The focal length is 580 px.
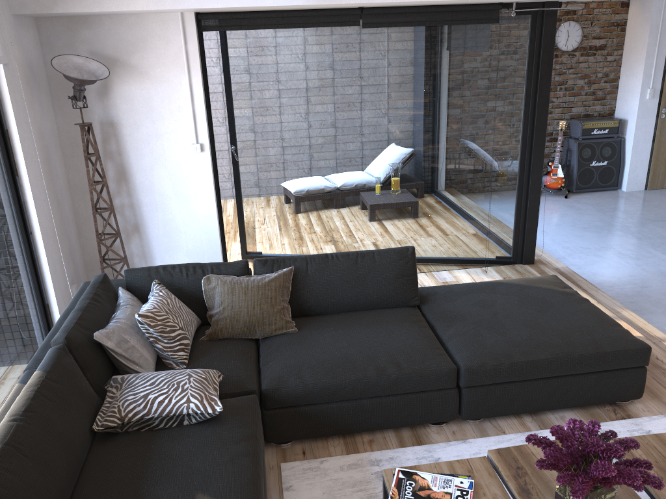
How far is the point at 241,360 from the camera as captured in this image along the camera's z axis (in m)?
2.88

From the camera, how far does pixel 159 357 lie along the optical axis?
2.92 metres

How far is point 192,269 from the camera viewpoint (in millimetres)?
3220

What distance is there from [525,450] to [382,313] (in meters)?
1.27

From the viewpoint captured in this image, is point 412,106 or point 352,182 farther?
point 352,182

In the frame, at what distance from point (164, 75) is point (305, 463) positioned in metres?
2.68

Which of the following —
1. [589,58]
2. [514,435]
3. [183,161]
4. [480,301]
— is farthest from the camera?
[589,58]

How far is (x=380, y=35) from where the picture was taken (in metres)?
4.46

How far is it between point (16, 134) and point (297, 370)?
2.08 meters

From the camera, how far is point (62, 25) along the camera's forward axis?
3.68m

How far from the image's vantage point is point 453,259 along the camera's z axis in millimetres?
5001

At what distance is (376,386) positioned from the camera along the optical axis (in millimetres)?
2751

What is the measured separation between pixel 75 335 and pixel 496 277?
128 inches

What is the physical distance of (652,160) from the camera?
7610mm

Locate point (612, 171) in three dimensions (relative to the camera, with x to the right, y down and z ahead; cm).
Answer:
(374, -116, 770)

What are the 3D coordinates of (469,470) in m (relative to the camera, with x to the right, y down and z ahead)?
(0.50, 0.78, 2.11)

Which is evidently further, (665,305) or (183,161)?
(665,305)

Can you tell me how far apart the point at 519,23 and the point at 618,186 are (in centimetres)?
434

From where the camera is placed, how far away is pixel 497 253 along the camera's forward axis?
4943 millimetres

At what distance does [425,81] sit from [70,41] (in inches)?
101

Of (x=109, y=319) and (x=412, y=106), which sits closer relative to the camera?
(x=109, y=319)

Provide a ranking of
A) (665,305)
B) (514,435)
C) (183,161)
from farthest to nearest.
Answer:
1. (665,305)
2. (183,161)
3. (514,435)

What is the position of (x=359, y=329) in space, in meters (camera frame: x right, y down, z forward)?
(0.14, 0.39, 3.11)
